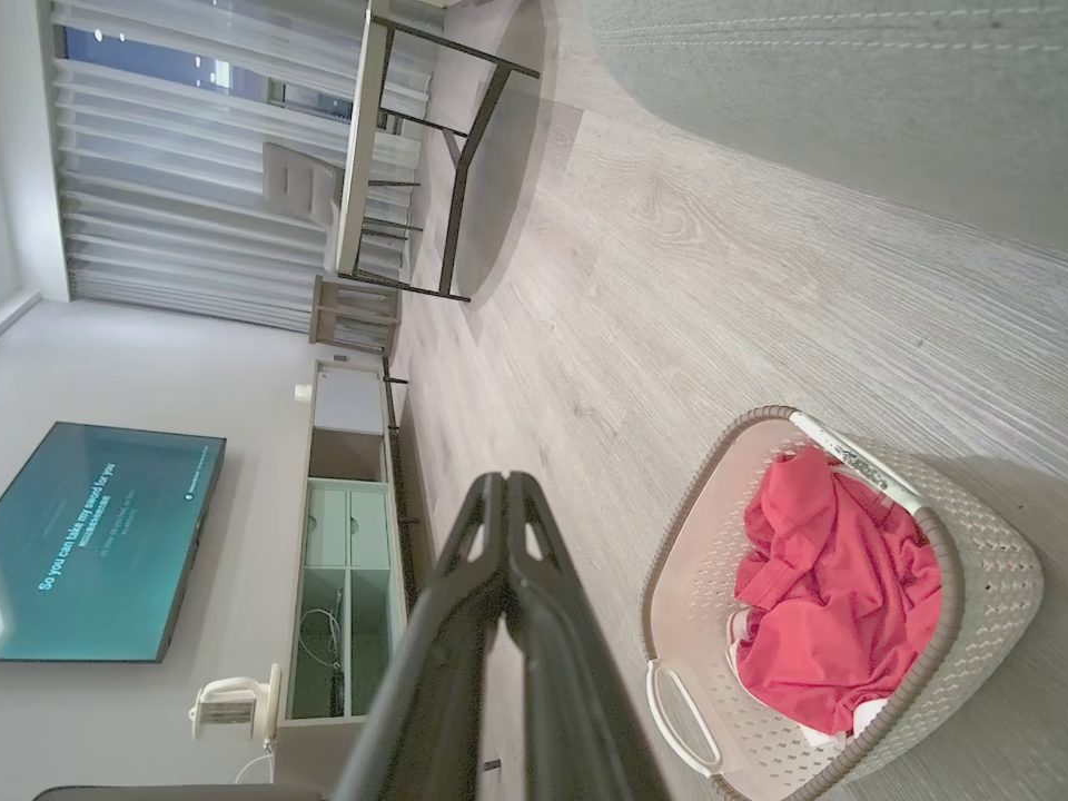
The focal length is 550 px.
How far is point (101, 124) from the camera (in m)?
3.52
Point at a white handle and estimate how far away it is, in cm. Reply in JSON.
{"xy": [837, 443], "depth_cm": 36.0}
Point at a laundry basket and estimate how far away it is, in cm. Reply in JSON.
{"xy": [738, 741], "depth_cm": 47.0}
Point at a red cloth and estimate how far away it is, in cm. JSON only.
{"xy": [837, 576], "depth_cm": 45.0}
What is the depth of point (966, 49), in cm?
17.3
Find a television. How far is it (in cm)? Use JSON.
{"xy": [60, 587], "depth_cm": 213.2}
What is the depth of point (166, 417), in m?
3.25
